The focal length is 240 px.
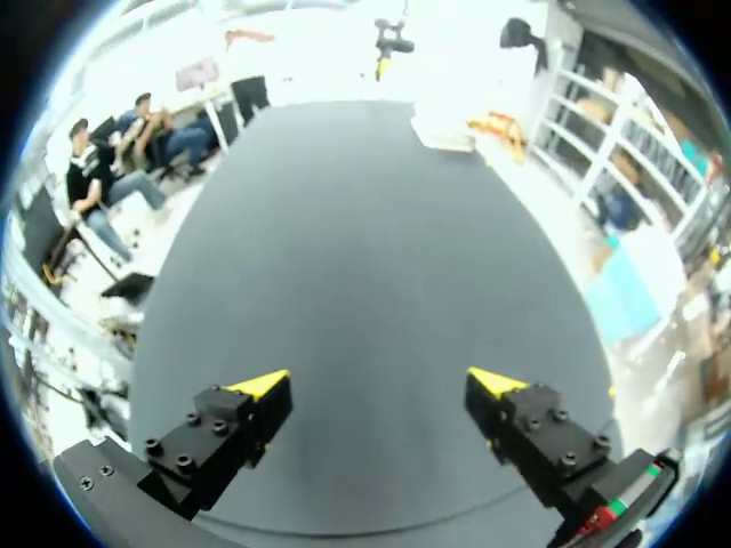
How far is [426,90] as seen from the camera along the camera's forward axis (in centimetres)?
205.1

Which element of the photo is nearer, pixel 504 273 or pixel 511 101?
pixel 504 273

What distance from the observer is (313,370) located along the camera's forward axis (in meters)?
0.227

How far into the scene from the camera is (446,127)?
19.80 inches

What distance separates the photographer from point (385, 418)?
20.6cm

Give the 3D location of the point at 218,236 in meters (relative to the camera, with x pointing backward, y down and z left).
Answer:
(-0.315, -0.074, 0.246)

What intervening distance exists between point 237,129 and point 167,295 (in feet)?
9.045

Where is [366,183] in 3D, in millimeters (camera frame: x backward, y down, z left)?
(-409, -182, 20)

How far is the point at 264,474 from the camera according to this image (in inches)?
6.27

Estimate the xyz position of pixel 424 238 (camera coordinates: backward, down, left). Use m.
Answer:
(-0.343, -0.067, -0.068)

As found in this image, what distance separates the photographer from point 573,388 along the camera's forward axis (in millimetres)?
224

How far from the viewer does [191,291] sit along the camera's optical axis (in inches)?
10.20

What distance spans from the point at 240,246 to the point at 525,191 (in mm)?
2534

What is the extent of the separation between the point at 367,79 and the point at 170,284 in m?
2.646

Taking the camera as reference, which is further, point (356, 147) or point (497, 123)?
point (497, 123)

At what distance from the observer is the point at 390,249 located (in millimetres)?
324

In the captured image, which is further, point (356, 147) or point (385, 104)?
point (385, 104)

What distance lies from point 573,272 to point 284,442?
6.808ft

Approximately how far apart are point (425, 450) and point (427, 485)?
0.128ft

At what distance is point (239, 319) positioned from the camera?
0.814 ft

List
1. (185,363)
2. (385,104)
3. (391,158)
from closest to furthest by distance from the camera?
(185,363) → (391,158) → (385,104)

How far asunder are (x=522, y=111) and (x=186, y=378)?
3915mm

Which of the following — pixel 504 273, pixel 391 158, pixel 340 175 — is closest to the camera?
pixel 504 273
